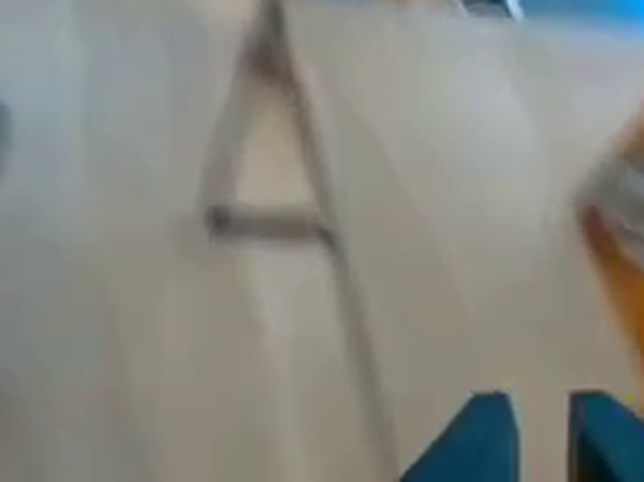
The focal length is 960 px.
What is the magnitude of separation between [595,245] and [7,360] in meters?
0.245

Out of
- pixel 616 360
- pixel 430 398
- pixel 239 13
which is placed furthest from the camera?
pixel 239 13

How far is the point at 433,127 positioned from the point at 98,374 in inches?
7.14

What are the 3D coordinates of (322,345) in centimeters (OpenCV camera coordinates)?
(0.2, 5.0, 45.6)

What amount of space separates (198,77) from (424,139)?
0.235m

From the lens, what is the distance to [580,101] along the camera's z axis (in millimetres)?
380

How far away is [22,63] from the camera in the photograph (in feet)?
1.694

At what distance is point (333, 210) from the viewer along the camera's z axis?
0.312 meters

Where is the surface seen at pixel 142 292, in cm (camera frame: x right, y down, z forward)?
(-7.9, 2.4, 45.0)

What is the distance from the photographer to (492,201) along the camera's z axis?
333mm

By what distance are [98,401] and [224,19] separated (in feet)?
0.869

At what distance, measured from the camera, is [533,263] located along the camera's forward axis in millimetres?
320

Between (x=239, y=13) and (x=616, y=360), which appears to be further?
(x=239, y=13)

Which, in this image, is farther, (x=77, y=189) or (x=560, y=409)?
(x=77, y=189)

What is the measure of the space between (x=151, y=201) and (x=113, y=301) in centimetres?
6.3

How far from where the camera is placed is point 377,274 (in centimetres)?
29.9

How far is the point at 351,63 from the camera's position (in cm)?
35.7

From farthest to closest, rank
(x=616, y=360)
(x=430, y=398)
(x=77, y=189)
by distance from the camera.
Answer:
(x=77, y=189) > (x=616, y=360) > (x=430, y=398)

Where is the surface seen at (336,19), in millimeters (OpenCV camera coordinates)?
(7, -85, 369)

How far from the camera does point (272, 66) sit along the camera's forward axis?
0.556 meters

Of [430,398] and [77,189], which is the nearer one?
[430,398]

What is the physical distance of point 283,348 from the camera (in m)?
0.450

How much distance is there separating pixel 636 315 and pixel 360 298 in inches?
3.72
